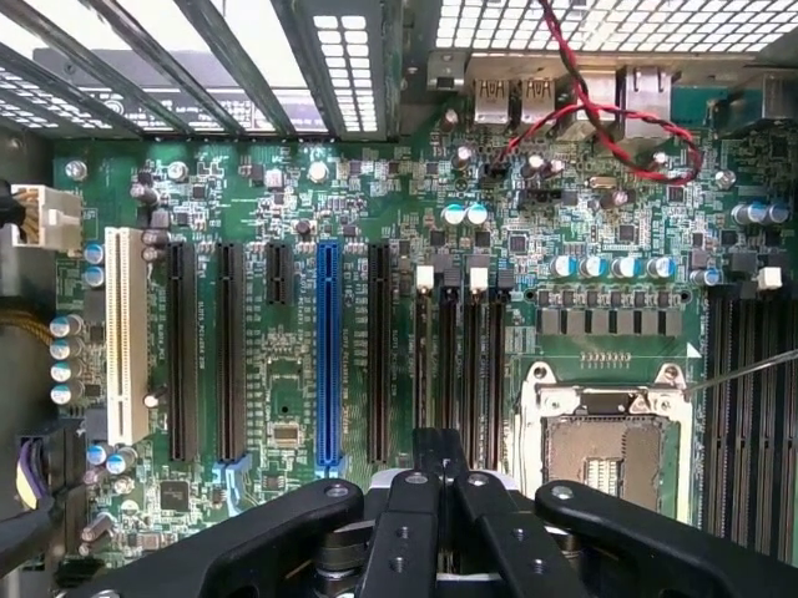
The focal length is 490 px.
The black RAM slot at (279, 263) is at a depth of 19.7 cm.
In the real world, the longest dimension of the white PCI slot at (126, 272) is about 8.5 cm.
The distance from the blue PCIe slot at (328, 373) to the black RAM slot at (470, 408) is 6.1 cm.
